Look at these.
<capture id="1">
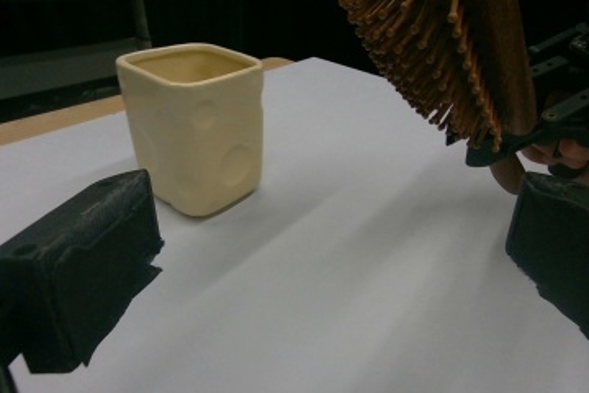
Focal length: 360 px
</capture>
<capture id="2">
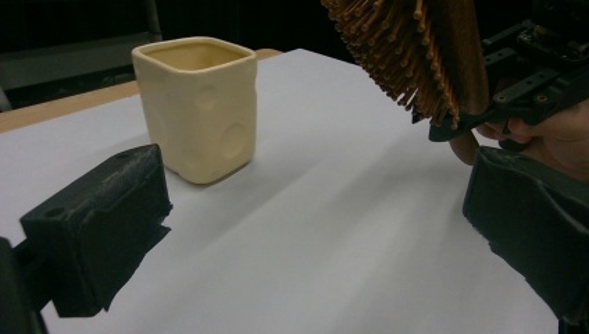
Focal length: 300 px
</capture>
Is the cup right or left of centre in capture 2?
Left
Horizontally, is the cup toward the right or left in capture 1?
Left
